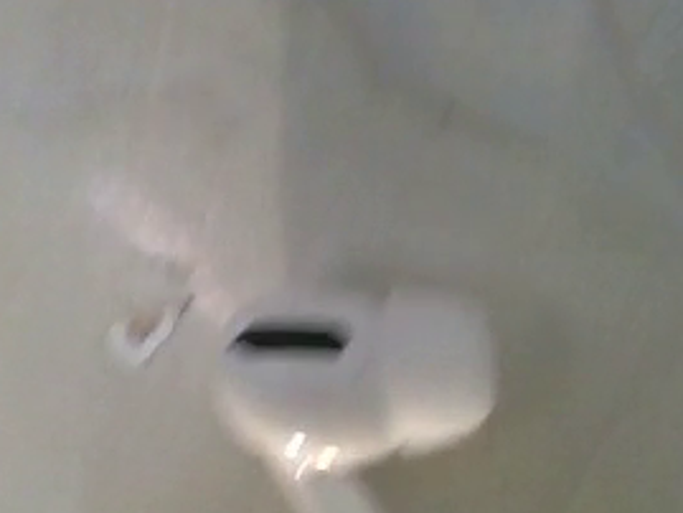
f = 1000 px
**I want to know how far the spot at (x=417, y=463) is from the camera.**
The spot at (x=417, y=463) sits about 9.2 centimeters away.

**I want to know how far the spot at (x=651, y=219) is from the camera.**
The spot at (x=651, y=219) sits about 8.2 centimeters away.

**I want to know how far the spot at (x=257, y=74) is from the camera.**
The spot at (x=257, y=74) sits about 9.4 centimeters away.

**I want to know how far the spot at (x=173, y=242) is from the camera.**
The spot at (x=173, y=242) sits about 9.9 centimeters away.

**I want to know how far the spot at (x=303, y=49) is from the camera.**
The spot at (x=303, y=49) sits about 9.2 centimeters away.

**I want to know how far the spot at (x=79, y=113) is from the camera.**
The spot at (x=79, y=113) sits about 10.2 centimeters away.

